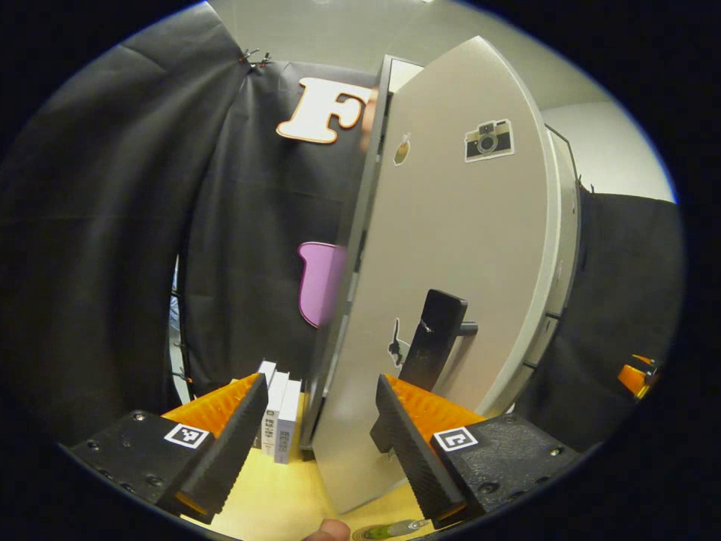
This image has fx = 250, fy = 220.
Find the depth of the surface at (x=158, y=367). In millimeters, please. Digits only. 434
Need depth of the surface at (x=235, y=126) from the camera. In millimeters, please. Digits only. 554
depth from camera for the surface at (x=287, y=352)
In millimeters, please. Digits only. 757
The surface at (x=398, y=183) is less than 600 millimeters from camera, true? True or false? true
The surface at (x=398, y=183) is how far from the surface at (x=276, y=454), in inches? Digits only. 27.0
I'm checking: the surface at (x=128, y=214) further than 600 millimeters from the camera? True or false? false
